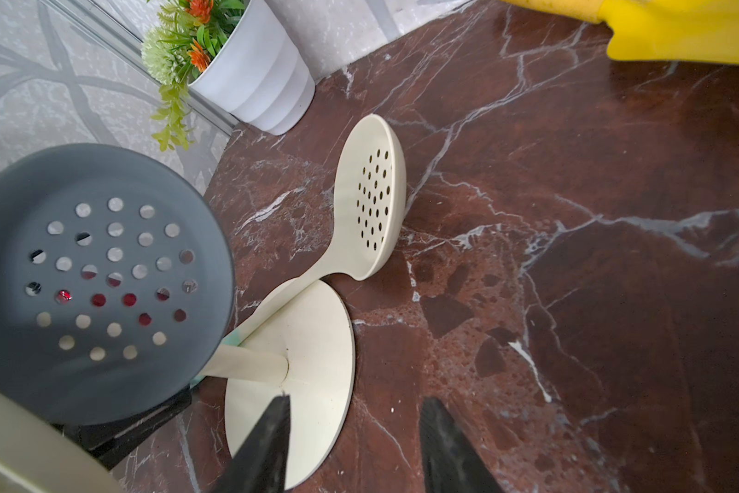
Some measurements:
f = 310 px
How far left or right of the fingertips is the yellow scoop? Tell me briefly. Just about 6.5 in right.
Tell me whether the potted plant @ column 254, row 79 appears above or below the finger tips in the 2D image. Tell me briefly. In the 2D image, the potted plant @ column 254, row 79 is above the finger tips.
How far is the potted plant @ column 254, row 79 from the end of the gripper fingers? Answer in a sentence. It measures 13.6 in.
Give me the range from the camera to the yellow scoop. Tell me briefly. Around 6.1 in.
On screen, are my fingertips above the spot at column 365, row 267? No.
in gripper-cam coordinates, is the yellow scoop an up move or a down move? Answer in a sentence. Shift up.
